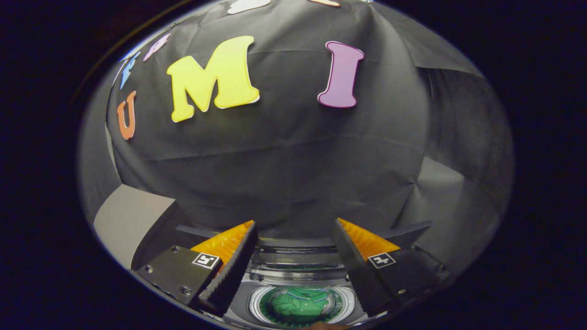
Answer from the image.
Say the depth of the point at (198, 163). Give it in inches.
About 19.4 inches

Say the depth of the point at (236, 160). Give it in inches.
About 19.7 inches

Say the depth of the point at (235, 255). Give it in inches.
About 3.0 inches

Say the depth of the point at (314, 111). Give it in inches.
About 17.0 inches

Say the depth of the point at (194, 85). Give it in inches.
About 11.8 inches

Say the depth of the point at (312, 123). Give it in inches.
About 17.9 inches

